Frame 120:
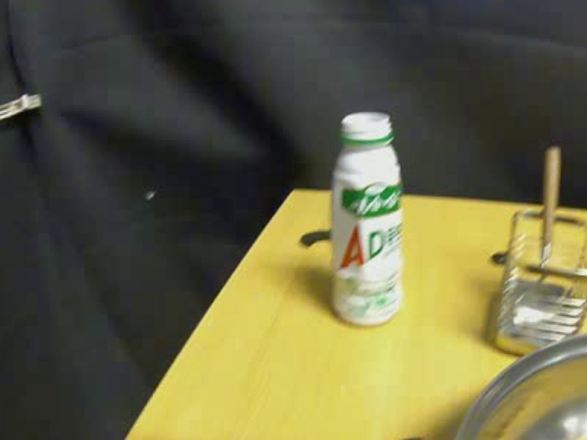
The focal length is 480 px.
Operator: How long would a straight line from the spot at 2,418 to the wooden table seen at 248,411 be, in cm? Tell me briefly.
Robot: 46 cm or so.
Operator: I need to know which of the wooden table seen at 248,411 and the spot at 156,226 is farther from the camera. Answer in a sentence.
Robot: The spot at 156,226 is the more distant one.
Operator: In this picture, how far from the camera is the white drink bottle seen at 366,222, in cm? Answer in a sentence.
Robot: I'd estimate 34 cm.
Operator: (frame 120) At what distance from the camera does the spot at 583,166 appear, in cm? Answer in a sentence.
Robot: Its depth is about 64 cm.
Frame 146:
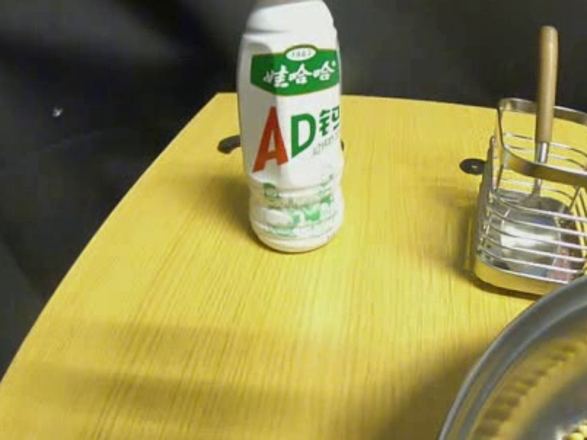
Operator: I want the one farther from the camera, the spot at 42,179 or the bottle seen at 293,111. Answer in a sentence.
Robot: The spot at 42,179 sits farther back.
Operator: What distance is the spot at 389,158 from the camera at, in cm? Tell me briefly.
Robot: 40 cm from the camera.
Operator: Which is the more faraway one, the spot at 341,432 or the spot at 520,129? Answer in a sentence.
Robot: I think the spot at 520,129.
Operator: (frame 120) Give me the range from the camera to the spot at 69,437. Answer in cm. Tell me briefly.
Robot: Depth: 62 cm.
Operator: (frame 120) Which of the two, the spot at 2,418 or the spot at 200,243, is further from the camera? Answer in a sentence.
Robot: The spot at 200,243 is the farther one.
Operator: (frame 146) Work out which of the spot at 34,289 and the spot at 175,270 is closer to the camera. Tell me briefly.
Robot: Closer: the spot at 175,270
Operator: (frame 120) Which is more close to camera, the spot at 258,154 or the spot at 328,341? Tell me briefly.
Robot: The spot at 328,341, it seems.
